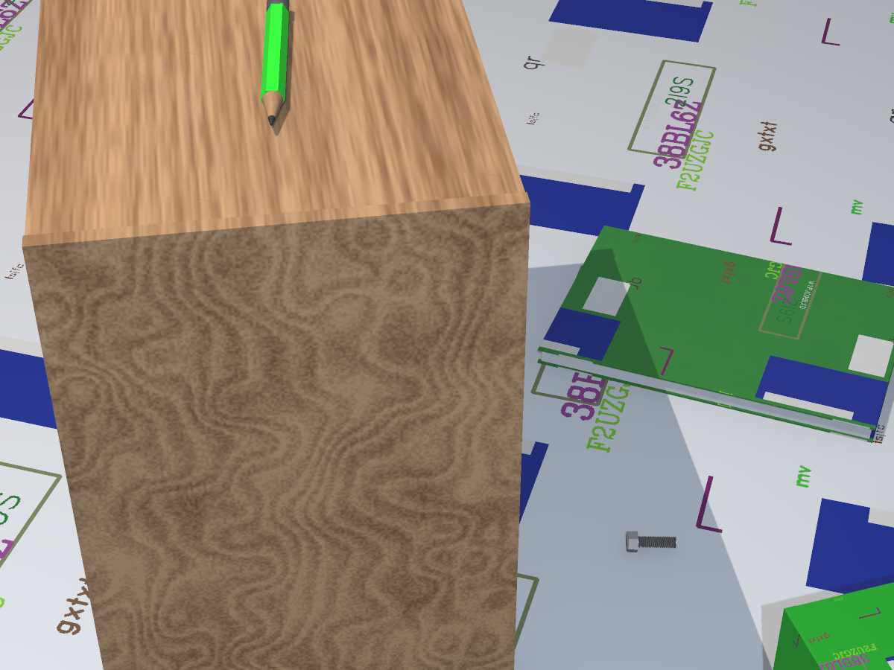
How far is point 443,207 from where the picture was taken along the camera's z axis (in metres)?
0.613

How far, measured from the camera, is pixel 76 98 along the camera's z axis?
0.671 meters

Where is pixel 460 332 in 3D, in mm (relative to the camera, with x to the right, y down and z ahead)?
(5, -1, 647)

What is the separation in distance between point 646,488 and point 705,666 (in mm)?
119

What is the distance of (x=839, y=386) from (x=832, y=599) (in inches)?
8.89

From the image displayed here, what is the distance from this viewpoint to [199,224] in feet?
1.984

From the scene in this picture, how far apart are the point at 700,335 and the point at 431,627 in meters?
0.296

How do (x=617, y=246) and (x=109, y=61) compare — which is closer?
(x=109, y=61)

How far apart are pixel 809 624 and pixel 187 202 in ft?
1.032

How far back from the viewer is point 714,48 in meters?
1.243

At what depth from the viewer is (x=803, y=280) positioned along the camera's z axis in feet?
3.316

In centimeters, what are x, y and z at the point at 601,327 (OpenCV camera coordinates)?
(8.7, -0.4, 97.6)

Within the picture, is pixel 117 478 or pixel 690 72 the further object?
pixel 690 72

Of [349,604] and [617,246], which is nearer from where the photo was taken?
[349,604]

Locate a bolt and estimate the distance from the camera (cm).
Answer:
[647,541], 85.2 cm

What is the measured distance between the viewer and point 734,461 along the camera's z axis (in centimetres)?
90.5

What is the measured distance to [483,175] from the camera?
0.629m

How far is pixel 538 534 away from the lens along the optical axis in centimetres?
86.4
